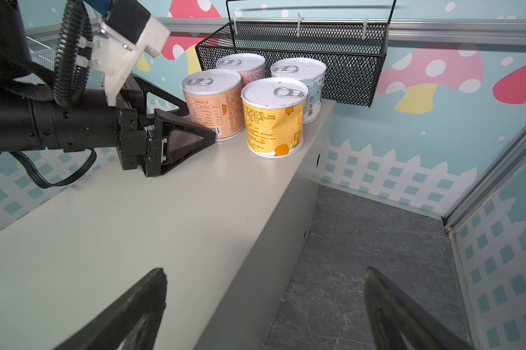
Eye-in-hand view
how far sideways is the peach-orange can at x=212, y=88 from the tool tip
0.059 meters to the left to line up with the peach-orange can at x=212, y=88.

What is the depth value of the pink can at x=245, y=63?
Maybe 0.300 meters.

Say whether I should move up or down, in my camera's view, to point at the pink can at x=245, y=63.
Move up in the image.

Under 0.4 meters from my fingertips to the yellow can at x=273, y=96? Yes or no?
Yes.

Determine if the end effector, advanced 0.31 meters along its pointing direction, would still be short of the peach-orange can at x=212, y=88. Yes or no?
No.

